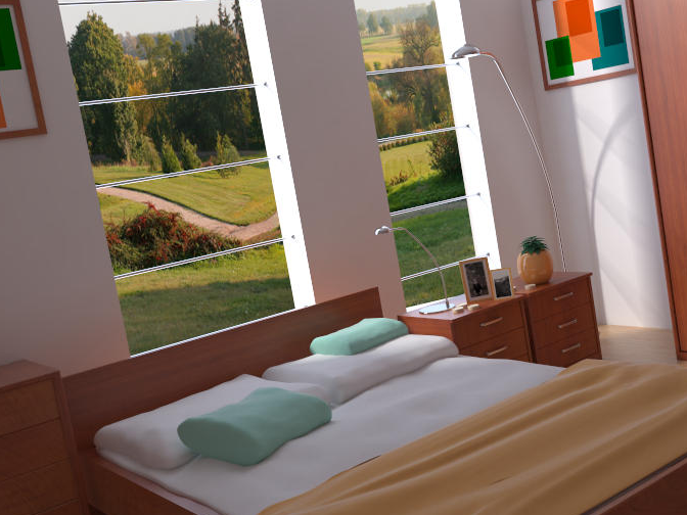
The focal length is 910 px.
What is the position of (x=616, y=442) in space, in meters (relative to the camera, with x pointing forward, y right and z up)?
(2.31, 0.71, -0.48)

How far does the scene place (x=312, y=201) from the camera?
4209mm

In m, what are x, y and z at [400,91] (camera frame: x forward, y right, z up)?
(6.59, 0.41, 1.21)

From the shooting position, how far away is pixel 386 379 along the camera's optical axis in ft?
11.2

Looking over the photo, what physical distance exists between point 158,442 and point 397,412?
2.51ft

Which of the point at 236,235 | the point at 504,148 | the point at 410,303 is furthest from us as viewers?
the point at 410,303

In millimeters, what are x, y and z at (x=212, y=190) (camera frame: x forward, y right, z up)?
(6164, -877, 451)

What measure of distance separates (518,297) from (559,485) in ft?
6.18

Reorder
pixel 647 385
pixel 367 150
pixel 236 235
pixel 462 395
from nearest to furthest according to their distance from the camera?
pixel 647 385, pixel 462 395, pixel 367 150, pixel 236 235

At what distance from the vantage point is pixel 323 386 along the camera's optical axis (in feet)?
11.0

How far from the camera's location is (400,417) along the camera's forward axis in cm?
293

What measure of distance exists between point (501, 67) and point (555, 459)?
265 centimetres

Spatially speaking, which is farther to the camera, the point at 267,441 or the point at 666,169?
the point at 666,169

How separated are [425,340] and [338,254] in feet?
2.72

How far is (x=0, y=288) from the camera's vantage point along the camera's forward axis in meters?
3.45

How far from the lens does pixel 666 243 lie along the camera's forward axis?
398cm

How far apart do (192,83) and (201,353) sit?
2.93 meters

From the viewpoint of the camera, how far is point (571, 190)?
4.96 m

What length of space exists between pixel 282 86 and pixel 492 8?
1424 millimetres

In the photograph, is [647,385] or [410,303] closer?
[647,385]

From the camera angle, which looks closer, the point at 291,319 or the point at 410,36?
the point at 291,319

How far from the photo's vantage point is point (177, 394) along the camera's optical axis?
11.7 ft

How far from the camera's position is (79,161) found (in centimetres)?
361
